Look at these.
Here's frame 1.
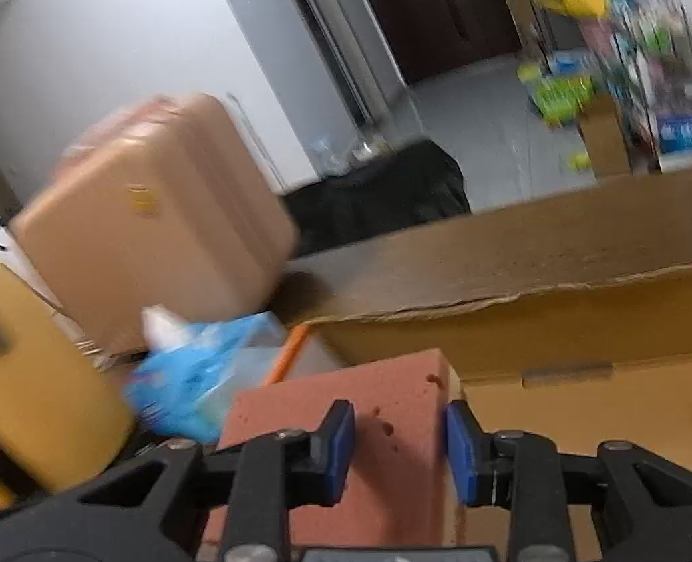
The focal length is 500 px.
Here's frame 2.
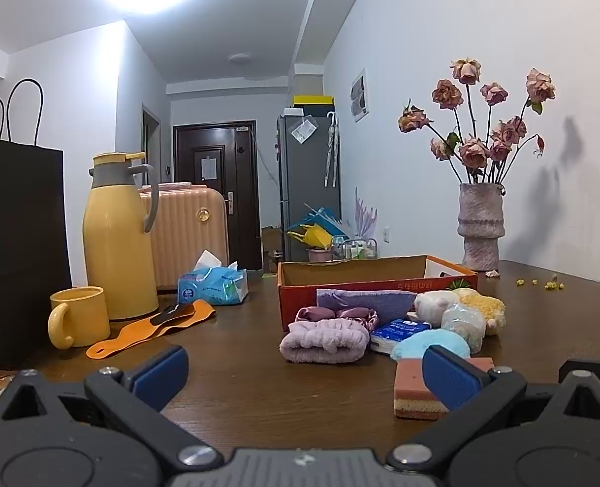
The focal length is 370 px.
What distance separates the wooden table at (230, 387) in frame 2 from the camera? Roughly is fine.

0.4 m

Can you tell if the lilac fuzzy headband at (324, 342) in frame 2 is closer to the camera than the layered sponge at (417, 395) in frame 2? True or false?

false

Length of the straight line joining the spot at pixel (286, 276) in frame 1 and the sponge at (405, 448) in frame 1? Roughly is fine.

0.5 m

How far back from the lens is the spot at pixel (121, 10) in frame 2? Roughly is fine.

2.4 m

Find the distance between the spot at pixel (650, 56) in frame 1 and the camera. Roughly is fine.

1.4 m

